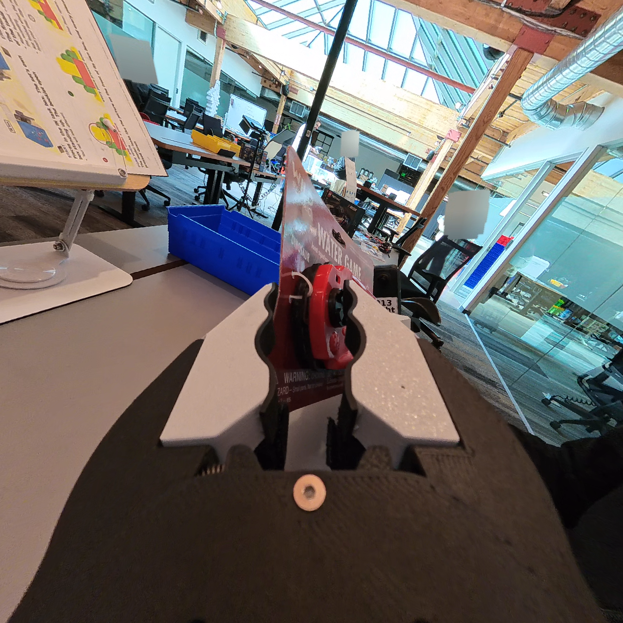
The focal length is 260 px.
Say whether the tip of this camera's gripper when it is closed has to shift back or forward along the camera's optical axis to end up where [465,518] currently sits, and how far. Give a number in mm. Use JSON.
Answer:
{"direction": "back", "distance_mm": 106}

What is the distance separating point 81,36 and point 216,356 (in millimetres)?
609

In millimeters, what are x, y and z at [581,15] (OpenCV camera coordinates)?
(2700, -2966, 2615)

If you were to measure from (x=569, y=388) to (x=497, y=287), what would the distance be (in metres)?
1.607

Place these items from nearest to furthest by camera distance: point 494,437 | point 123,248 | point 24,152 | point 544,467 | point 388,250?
point 494,437 → point 24,152 → point 544,467 → point 123,248 → point 388,250

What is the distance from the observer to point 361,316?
10.4 cm

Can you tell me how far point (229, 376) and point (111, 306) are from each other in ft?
1.421

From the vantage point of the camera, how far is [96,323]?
1.206 feet

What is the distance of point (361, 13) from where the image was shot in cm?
490.8

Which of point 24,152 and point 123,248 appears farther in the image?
point 123,248

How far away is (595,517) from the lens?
0.269 meters

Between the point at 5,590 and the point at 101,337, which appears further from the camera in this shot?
the point at 101,337

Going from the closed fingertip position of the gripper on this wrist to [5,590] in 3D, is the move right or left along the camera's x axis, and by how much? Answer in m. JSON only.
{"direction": "left", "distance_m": 0.198}

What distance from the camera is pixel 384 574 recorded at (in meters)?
0.040

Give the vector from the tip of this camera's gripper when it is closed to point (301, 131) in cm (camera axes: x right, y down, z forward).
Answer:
(-5.4, -100.5, 132.9)

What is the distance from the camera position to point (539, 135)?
4.420m

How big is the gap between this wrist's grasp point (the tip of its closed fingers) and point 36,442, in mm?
295

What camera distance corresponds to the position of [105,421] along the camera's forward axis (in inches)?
10.65

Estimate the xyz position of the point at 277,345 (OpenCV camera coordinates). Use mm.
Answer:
(-17, 17, 132)

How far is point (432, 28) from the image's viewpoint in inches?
157.69

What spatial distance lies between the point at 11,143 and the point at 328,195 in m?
1.867

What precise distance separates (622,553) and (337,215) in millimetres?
1880

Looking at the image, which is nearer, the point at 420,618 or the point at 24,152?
the point at 420,618

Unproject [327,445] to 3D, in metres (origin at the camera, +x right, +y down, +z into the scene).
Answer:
(0.022, 0.179, 0.349)

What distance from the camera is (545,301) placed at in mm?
3766

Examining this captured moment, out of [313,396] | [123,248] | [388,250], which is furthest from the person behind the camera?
[388,250]

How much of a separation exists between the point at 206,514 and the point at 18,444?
1.024 feet
